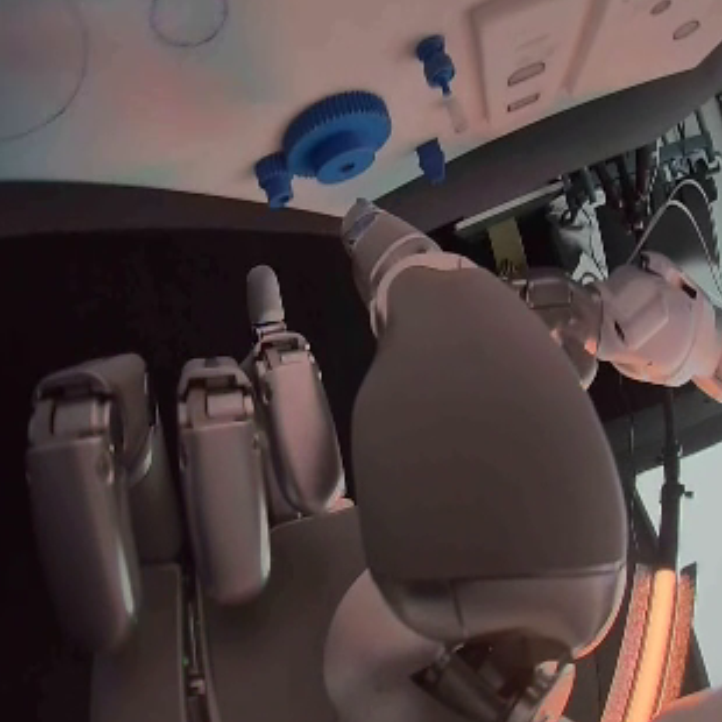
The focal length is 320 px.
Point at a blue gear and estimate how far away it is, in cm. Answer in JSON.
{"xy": [334, 140], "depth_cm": 14.9}
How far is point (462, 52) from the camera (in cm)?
12.6
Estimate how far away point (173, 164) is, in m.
0.133
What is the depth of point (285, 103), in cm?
12.8
